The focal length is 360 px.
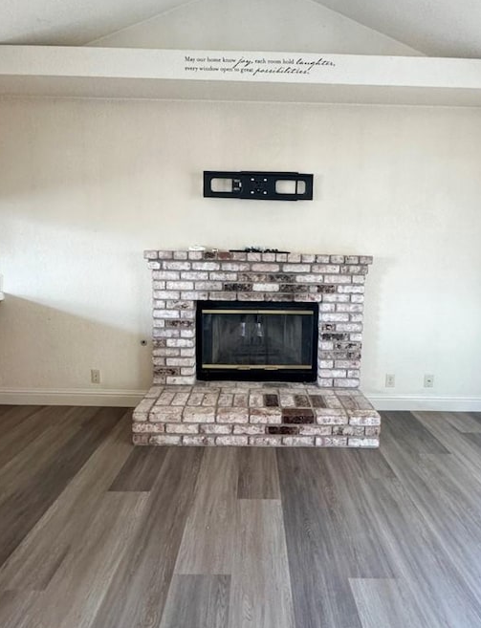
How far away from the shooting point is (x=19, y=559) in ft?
5.35

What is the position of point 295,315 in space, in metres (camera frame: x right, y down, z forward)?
(0.45, 0.01, 2.94)

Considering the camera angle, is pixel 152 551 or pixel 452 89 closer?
pixel 152 551

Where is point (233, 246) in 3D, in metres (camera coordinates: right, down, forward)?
(-0.05, -0.55, 2.87)

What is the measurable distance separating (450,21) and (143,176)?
2.32m

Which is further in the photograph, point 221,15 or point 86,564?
point 221,15

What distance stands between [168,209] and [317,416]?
1.90m

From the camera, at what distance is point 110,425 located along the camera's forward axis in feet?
9.15

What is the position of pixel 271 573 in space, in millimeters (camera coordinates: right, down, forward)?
(127, 1032, 1531)

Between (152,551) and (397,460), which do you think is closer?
(152,551)

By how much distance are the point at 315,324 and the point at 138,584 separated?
198cm

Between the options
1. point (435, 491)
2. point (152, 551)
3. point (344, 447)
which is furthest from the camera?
point (344, 447)

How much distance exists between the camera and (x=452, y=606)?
54.8 inches

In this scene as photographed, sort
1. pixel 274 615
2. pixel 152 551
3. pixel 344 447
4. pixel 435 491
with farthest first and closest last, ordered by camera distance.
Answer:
1. pixel 344 447
2. pixel 435 491
3. pixel 152 551
4. pixel 274 615

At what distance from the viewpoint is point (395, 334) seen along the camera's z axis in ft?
9.67

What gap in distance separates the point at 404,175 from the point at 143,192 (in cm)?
207

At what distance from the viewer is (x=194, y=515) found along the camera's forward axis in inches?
73.2

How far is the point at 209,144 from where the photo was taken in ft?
9.05

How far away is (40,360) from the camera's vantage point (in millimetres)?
3099

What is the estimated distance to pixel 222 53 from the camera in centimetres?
227

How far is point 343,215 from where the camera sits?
2812 millimetres

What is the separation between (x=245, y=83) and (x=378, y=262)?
166 cm

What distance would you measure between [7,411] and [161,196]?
6.85ft
